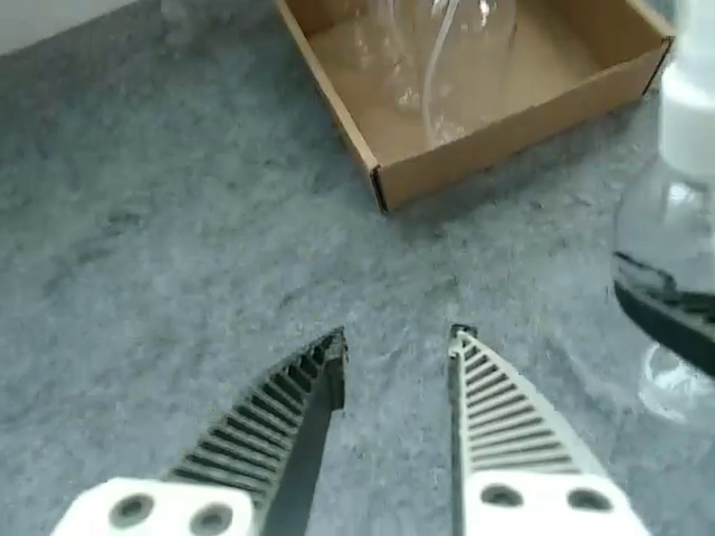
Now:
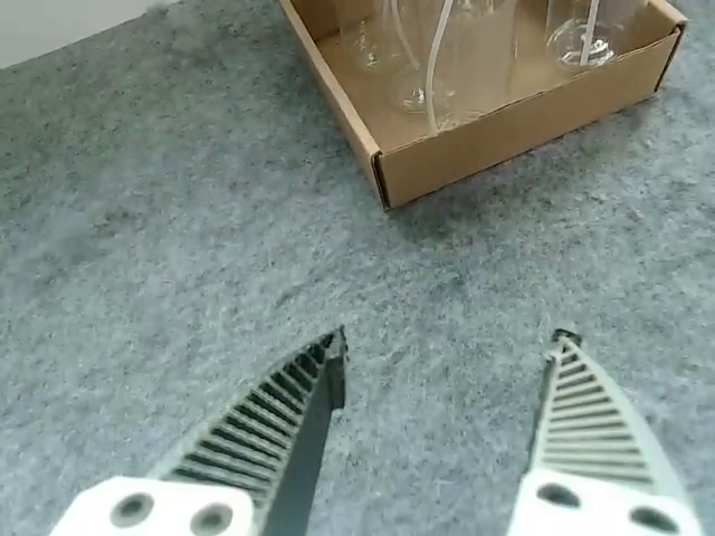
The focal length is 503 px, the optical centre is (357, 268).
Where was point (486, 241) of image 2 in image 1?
[479, 242]
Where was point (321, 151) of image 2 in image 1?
[318, 149]
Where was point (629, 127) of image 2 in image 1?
[616, 130]
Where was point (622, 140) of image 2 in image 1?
[609, 143]
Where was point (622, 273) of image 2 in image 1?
[605, 274]
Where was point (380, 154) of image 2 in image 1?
[378, 167]
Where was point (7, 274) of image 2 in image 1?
[14, 273]
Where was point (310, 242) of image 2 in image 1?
[310, 243]
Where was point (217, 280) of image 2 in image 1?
[221, 282]
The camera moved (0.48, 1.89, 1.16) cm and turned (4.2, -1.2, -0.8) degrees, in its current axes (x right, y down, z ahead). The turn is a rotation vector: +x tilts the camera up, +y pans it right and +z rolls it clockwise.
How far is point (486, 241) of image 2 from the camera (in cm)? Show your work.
Match in image 1: (479, 242)
Lens distortion: small
With the camera's turn undone = (479, 242) rotated by (-4.2, 1.2, 0.8) degrees = (490, 281)
Shift in y = 281 - 241 = 40 px
Pixels from centre = 281 - 268 = 13 px
Depth = (focal length * move down - pixels from centre * move ahead) / shift = (503 * 1.89 - 13 * 1.16) / 40 = (950.67 - 15.08) / 40 = 935.59 / 40 = 23.4 cm
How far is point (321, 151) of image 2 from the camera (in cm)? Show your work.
Match in image 1: (318, 149)
Lens distortion: small
With the camera's turn undone = (318, 149) rotated by (-4.2, 1.2, 0.8) degrees = (330, 187)
Shift in y = 187 - 151 = 36 px
Pixels from centre = 187 - 268 = -81 px
Depth = (focal length * move down - pixels from centre * move ahead) / shift = (503 * 1.89 - (-81) * 1.16) / 36 = (950.67 - (-93.96)) / 36 = 1044.63 / 36 = 29.0 cm
